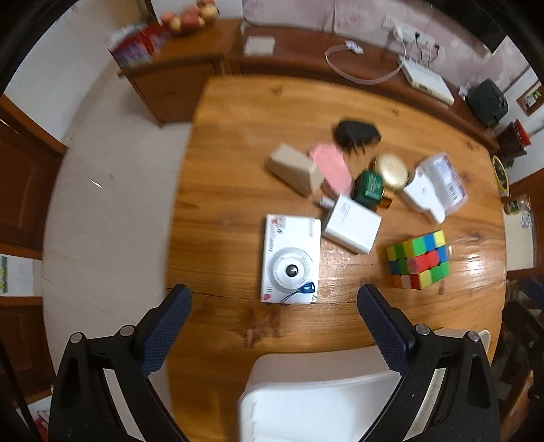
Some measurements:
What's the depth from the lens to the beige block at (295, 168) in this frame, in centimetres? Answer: 21.2
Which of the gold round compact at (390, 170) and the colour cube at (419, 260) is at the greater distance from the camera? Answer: gold round compact
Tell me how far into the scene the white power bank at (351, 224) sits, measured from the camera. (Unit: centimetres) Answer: 21.0
